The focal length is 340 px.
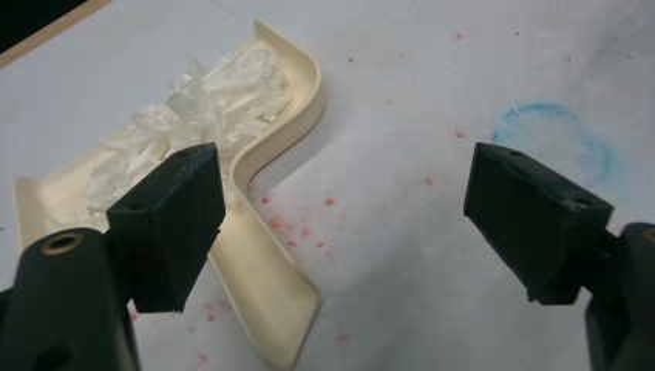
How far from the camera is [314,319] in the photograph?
131 millimetres

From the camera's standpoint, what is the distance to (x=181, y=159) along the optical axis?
0.305ft

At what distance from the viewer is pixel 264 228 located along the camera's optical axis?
15.6cm

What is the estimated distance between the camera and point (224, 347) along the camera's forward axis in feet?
0.438

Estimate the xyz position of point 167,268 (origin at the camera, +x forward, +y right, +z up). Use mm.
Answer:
(73, -35, -18)

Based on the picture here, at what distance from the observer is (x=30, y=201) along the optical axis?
0.203 metres

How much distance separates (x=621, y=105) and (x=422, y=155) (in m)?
0.088

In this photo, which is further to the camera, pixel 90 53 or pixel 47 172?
pixel 90 53

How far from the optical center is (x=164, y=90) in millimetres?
233

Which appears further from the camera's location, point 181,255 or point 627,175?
point 627,175

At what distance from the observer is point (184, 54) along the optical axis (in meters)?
0.251

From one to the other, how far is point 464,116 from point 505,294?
0.085 m

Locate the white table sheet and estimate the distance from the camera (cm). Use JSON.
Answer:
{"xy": [402, 101], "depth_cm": 17.8}

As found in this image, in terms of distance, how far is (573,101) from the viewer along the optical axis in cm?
15.4

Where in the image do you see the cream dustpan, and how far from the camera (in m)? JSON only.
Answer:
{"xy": [266, 263], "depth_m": 0.148}

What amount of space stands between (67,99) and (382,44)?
241 millimetres

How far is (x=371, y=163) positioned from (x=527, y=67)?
0.312 feet

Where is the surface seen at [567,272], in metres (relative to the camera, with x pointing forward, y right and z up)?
(0.072, 0.052, -0.019)

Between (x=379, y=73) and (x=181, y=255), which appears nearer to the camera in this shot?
(x=181, y=255)
